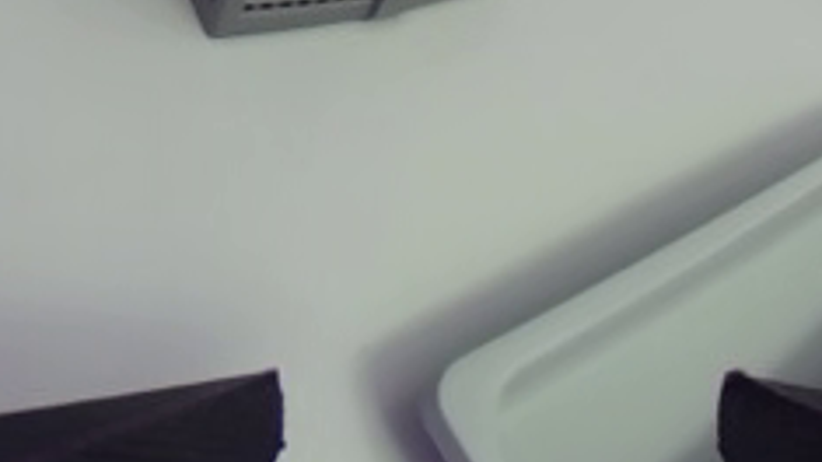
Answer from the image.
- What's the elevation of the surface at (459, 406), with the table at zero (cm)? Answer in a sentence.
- It's 3.3 cm up.
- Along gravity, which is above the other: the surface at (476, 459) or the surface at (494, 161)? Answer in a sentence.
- The surface at (476, 459) is higher.
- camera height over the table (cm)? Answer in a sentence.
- It's 21.8 cm up.
